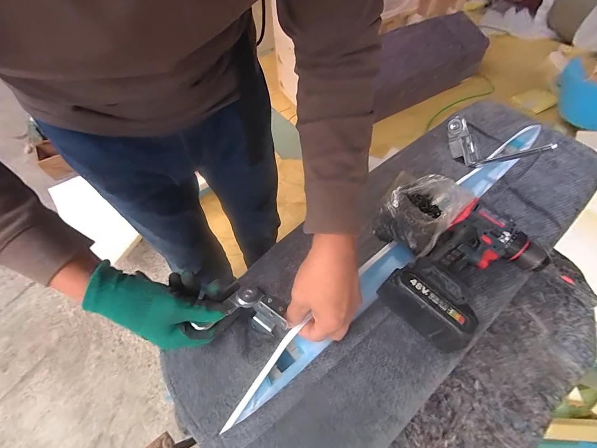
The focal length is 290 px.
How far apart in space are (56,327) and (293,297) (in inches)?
49.64

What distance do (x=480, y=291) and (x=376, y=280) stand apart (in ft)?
0.491

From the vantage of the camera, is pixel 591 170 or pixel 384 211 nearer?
pixel 384 211

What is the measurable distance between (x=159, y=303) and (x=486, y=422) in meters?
0.523

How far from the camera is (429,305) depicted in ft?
1.184

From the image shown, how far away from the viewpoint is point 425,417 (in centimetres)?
43.4

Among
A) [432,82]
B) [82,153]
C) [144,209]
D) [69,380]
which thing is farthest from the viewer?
[432,82]

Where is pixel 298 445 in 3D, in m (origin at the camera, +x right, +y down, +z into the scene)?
(0.000, 0.264, 0.342)

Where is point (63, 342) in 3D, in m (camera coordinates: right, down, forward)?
(-0.911, 0.460, 1.104)

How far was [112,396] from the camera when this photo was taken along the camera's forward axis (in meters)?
1.006

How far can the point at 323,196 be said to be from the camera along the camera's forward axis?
338mm

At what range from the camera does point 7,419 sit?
3.162ft

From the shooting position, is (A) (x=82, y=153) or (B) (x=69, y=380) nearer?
(A) (x=82, y=153)

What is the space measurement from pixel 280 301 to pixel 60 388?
1.111m

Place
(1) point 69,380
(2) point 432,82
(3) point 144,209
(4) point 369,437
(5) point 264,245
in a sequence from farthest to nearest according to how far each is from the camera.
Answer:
(2) point 432,82 > (1) point 69,380 > (5) point 264,245 > (3) point 144,209 > (4) point 369,437

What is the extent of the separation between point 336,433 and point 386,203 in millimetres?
333

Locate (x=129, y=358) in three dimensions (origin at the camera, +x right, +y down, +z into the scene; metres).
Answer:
(-0.641, 0.511, 1.080)

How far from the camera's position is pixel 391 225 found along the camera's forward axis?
47.1cm

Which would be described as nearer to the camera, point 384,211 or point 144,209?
point 384,211

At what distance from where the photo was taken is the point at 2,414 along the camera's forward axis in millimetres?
967

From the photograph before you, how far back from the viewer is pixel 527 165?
58.5 centimetres

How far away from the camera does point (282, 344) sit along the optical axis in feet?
1.287

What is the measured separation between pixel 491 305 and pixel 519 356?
132 mm
